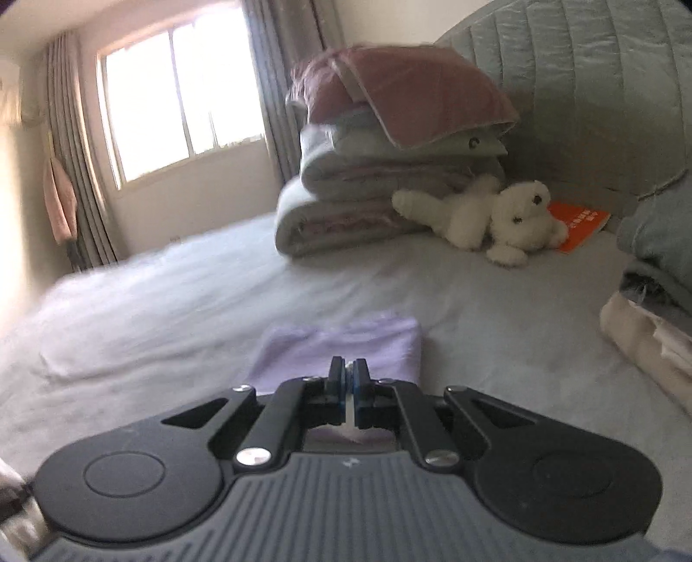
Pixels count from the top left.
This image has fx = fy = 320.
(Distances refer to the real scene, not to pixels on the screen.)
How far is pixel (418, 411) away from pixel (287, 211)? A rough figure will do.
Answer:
2 ft.
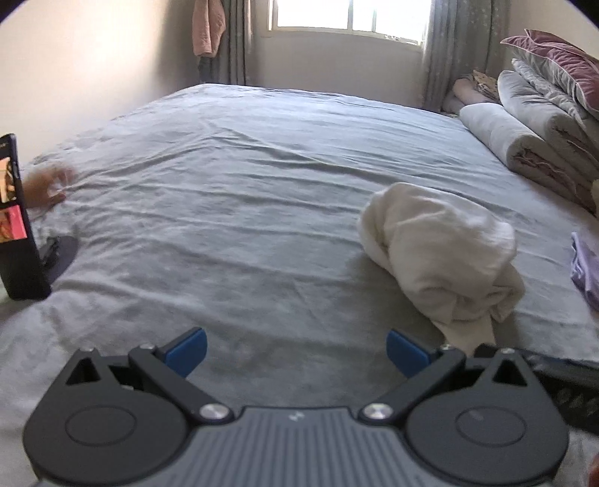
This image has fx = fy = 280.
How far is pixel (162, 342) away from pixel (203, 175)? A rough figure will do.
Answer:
1 ft.
